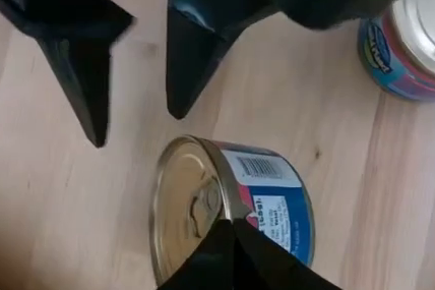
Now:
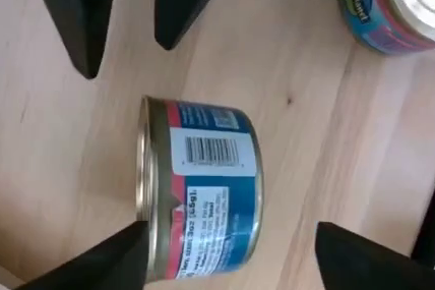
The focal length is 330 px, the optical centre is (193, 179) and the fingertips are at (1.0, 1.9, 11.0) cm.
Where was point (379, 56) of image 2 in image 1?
[412, 104]
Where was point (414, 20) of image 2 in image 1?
out of view
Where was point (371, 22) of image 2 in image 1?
[393, 73]
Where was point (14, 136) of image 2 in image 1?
[60, 199]
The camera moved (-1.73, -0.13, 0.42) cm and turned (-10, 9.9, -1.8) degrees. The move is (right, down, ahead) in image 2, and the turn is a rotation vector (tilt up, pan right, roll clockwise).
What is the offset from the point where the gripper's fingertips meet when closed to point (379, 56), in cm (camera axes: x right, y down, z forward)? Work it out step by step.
In image 1: (412, 104)
Lens distortion: small
Corrected for the turn = (412, 104) rotated by (10, -9.9, 1.8) degrees = (349, 57)
Parallax in x = 349 - 379 = -30 px
Pixels from centre = 349 - 193 = 156 px
Depth = (focal length * move right - pixels from centre * move ahead) / parallax = (330 * (-1.73) - 156 * 0.42) / (-30) = (-570.9 - 65.52) / (-30) = -636.42 / (-30) = 21.2 cm
Right of the camera ≈ 12.1 cm
Down from the camera ≈ -8.0 cm
From the fingertips = (right, down, depth) - fingertips = (12.1, -8.0, 21.2) - (1.0, 1.9, 11.0) = (11.1, -9.9, 10.2) cm
If I closed now, would that point be between the fingertips? no
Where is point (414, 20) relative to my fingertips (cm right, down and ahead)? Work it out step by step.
In image 1: out of view, so can't triangulate
Depth by eye ≈ 16.6 cm
Right of the camera ≈ 11.3 cm
Down from the camera ≈ -8.1 cm
From the fingertips = (right, down, depth) - fingertips = (11.3, -8.1, 16.6) - (1.0, 1.9, 11.0) = (10.3, -10.0, 5.6) cm
If I closed now, would that point be between the fingertips? no
